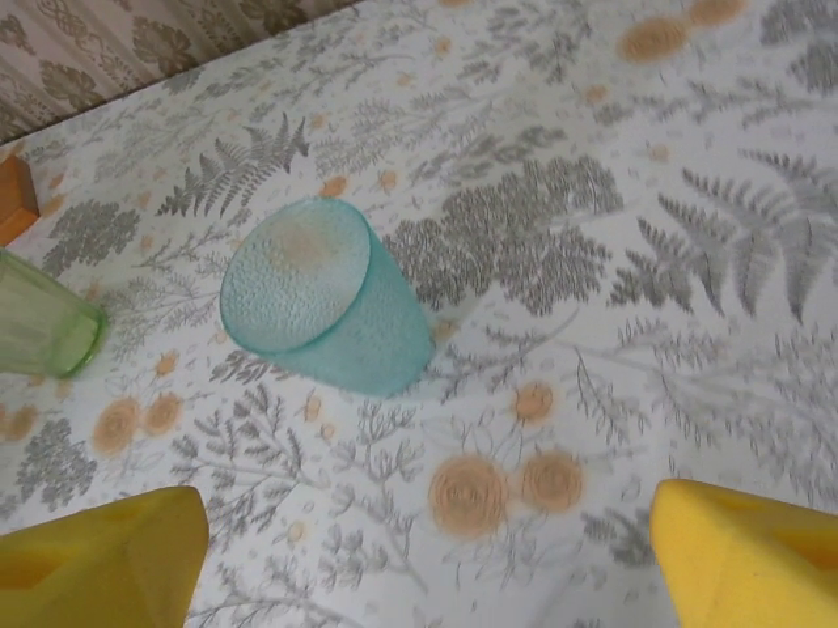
how long is the thing, the teal cup at column 318, row 300
[centimetres] Answer: 10.5
Q: distance between the teal cup at column 318, row 300 and the translucent green cup at column 50, row 327? [centimetres] Answer: 22.2
will need to grip the teal cup at column 318, row 300, how wide is it
[centimetres] Answer: 6.9
Checking: how far is the teal cup at column 318, row 300 from my camera right now? [centimetres] Answer: 28.3
